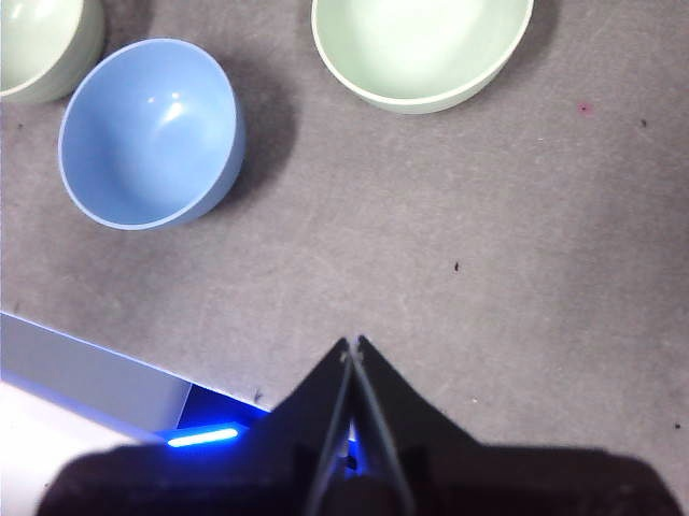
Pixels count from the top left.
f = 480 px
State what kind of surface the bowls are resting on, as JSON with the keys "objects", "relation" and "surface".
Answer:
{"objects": "bowls", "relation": "on", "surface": "flat grey surface"}
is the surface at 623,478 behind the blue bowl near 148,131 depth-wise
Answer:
no
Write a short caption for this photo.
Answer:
Pastel bowls on a grey surface
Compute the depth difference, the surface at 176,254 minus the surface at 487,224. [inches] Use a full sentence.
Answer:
Along the viewing axis, the surface at 176,254 lies beyond the surface at 487,224 by 1.9 inches.
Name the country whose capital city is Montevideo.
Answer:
Uruguay
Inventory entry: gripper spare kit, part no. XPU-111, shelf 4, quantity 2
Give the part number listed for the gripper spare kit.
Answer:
XPU-111
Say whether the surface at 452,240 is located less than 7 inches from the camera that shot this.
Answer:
no
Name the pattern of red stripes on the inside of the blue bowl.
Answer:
No stripes; it's plain blue.
